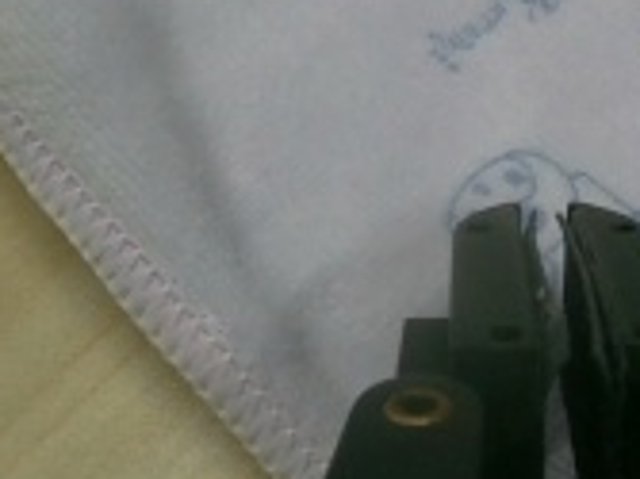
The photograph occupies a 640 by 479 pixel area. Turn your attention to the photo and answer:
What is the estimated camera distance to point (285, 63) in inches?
4.79

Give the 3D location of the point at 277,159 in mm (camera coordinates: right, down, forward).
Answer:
(-5, -11, 112)

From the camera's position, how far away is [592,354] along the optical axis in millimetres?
82

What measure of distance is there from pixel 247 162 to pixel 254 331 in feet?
0.080

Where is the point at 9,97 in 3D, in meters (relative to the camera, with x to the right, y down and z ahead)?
(-0.036, -0.017, 0.107)

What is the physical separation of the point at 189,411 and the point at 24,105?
0.042m

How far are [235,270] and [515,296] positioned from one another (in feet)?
0.116

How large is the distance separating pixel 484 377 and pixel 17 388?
6.7 centimetres

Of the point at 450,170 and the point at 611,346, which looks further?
the point at 450,170

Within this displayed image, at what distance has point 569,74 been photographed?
12.9 centimetres

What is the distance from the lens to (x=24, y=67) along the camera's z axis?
108 millimetres

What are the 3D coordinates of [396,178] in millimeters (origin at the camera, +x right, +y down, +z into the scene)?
(11, -8, 112)

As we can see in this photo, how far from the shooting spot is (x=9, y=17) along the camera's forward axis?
0.366ft

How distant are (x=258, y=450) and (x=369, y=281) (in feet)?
0.078

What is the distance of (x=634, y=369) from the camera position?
0.070 metres

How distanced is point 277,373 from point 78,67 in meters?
0.047

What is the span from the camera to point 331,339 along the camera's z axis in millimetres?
99

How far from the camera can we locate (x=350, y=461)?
0.208 ft

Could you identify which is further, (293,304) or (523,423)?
(293,304)

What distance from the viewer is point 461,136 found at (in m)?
0.117
